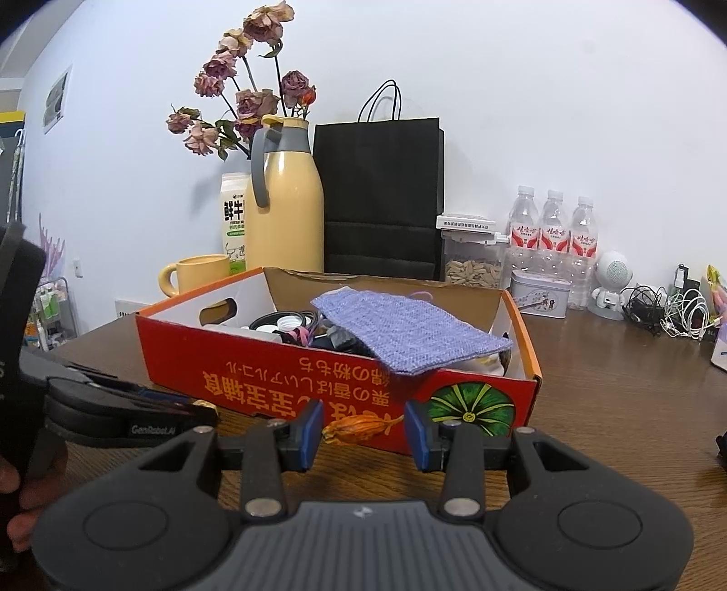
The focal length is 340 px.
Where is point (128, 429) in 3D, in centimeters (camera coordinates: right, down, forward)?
(-10.6, 4.5, 12.0)

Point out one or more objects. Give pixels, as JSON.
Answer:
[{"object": "dried pod", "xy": [359, 428]}]

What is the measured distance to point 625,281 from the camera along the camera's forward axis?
51.1 cm

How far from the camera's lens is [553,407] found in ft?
0.877

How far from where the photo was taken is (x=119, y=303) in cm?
109.8

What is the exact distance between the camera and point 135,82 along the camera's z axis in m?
0.765

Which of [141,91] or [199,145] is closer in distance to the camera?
[199,145]

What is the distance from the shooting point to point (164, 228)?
2.980 feet

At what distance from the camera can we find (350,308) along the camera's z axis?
0.258 metres

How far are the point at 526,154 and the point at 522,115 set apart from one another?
86 mm

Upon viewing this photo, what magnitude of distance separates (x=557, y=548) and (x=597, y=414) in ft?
0.930

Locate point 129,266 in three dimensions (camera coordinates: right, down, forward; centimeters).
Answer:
(-87.5, -23.1, 102.1)

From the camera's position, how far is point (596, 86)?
44.4 centimetres

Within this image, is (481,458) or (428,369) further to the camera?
(428,369)

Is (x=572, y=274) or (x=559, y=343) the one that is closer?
(x=559, y=343)

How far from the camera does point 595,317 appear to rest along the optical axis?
1.778 ft

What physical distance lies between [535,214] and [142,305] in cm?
125.0

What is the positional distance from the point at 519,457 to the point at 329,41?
34.86 inches
